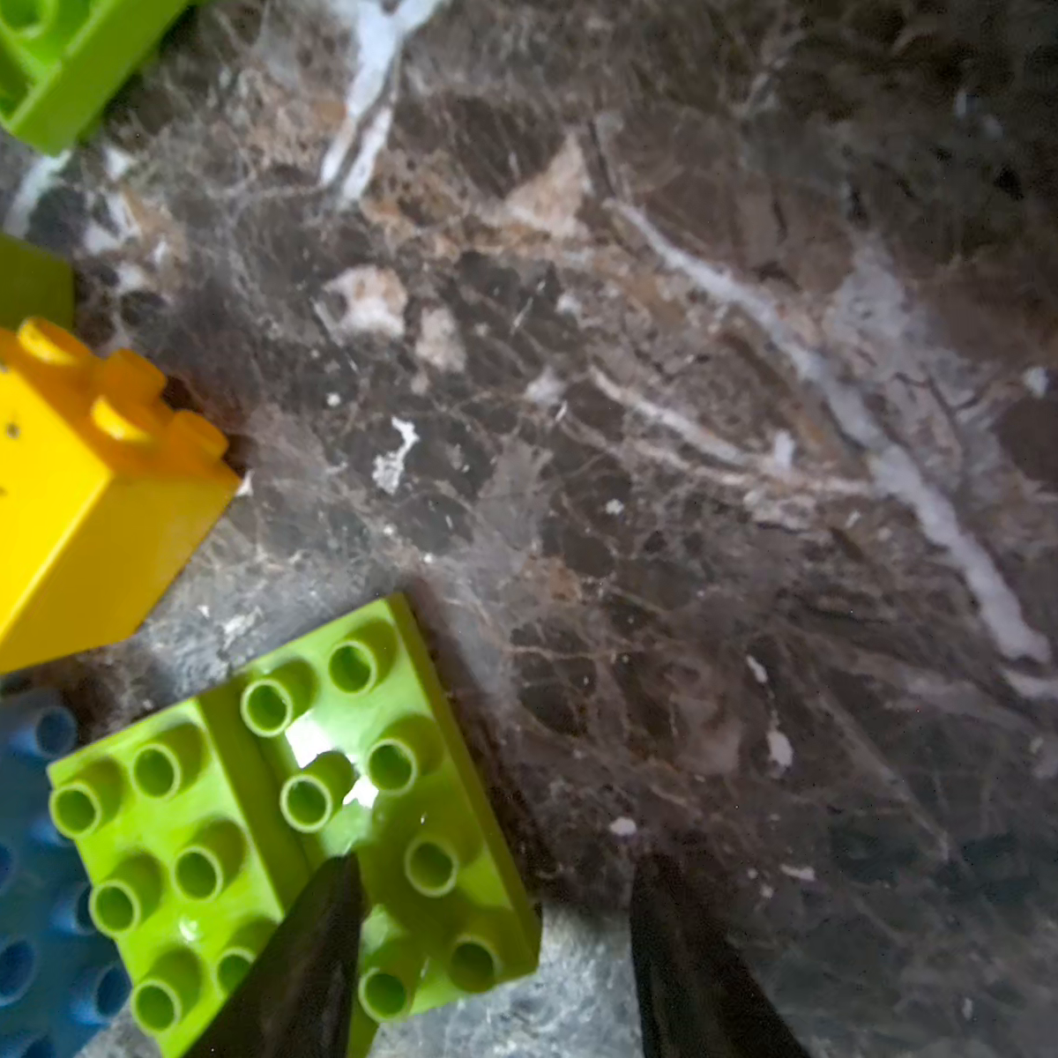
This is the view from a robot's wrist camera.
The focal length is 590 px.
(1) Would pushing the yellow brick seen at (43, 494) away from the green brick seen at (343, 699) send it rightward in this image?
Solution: no
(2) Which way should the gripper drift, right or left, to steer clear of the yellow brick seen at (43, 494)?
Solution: right
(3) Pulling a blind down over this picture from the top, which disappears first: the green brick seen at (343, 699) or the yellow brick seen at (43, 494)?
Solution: the yellow brick
